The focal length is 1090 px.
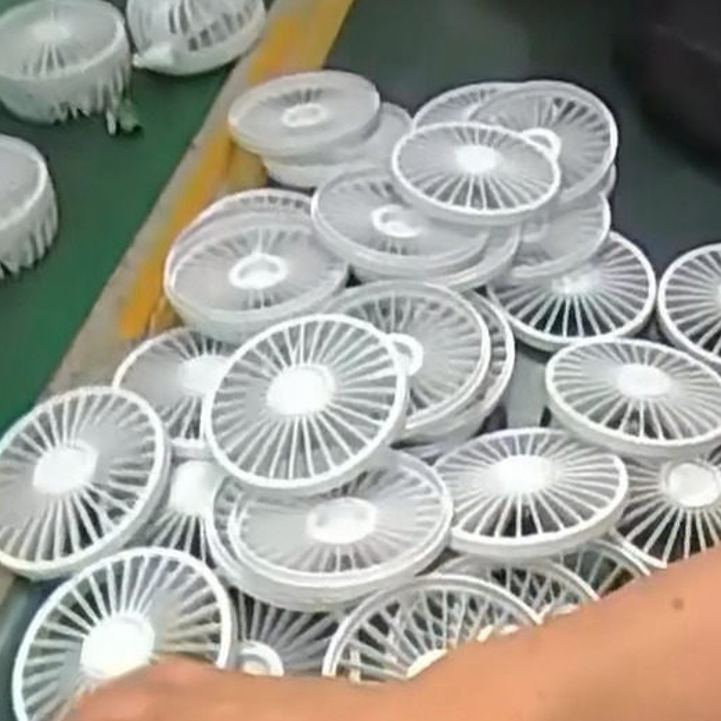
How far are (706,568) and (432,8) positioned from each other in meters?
0.491

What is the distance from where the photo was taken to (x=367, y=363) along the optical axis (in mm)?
464

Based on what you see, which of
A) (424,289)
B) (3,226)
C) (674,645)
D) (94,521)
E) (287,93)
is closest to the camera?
(674,645)

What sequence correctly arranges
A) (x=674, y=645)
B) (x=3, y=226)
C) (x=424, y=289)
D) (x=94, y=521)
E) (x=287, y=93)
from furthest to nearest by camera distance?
(x=287, y=93), (x=3, y=226), (x=424, y=289), (x=94, y=521), (x=674, y=645)

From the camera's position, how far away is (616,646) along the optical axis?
0.352 m

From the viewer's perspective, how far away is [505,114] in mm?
607

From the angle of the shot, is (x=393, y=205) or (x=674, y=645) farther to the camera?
(x=393, y=205)

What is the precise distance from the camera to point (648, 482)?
467 mm

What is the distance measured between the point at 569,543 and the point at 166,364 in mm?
214

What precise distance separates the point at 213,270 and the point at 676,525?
254 mm

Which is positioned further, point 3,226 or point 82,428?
point 3,226

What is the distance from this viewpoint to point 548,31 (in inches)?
28.91

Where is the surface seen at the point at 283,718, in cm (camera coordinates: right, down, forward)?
(-2.5, 11.5, 35.4)

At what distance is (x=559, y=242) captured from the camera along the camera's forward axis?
56.7 cm

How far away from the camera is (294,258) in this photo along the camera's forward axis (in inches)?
22.15

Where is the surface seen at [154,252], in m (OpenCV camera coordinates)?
(-0.110, -0.058, 0.593)

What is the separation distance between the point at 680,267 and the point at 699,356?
5.8 centimetres

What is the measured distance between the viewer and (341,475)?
0.441 m

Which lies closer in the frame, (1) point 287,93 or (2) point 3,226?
(2) point 3,226

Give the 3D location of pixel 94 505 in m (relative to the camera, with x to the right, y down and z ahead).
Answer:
(-0.110, 0.061, 0.466)

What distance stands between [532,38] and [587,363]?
0.324 m

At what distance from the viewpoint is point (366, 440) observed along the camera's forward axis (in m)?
0.450

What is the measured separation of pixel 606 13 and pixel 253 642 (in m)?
0.490
